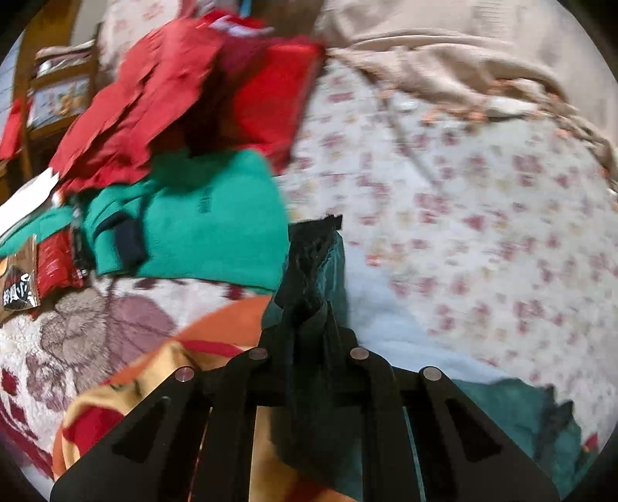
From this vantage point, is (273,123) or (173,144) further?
(273,123)

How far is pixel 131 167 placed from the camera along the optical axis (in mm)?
182

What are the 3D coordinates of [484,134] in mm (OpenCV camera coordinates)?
(304, -201, 284)

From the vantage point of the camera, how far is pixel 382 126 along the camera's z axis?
375mm

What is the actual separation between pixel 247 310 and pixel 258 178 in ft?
0.573

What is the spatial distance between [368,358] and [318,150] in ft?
1.315

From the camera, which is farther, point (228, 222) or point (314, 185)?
point (314, 185)

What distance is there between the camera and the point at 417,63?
0.290m

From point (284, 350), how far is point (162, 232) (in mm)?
175

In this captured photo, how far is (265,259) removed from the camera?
0.252 m

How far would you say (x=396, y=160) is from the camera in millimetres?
370

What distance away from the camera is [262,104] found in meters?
0.323

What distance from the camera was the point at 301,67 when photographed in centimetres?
33.2

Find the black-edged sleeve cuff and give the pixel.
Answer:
(313, 247)

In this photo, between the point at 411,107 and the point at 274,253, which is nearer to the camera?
the point at 274,253

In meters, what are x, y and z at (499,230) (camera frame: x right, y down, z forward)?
(0.326, -0.038, 0.303)

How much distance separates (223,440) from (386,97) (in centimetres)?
49.0

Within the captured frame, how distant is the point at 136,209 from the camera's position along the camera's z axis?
0.178 m
